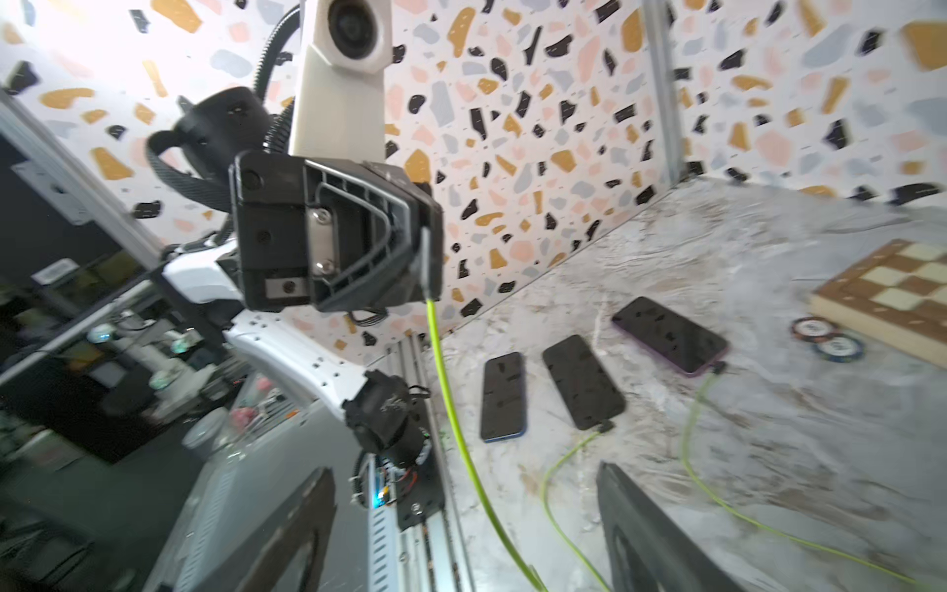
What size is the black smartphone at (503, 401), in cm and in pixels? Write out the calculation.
Physical span ≈ 13.9 cm
Endpoints: (503, 355), (503, 439)
Apparent span = 439 - 355 = 84 px
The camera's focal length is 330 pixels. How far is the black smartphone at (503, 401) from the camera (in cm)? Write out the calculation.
Distance = focal length × physical span / apparent span = 330 × 13.9 / 84 = 54.6 cm
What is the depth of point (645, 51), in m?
0.68
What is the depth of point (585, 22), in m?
0.64
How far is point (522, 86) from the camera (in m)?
0.66
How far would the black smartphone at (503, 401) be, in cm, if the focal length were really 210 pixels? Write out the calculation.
Distance = focal length × physical span / apparent span = 210 × 13.9 / 84 = 34.8 cm
